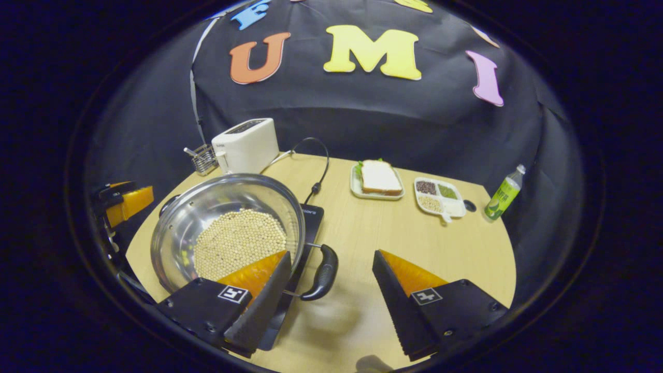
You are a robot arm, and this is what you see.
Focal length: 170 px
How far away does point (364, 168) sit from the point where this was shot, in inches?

18.8 inches

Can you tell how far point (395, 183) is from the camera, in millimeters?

431 millimeters

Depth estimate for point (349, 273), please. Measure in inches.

10.7 inches

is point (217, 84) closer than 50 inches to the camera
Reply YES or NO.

YES

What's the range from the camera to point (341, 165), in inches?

22.6 inches

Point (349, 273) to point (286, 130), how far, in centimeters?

63.9 centimeters

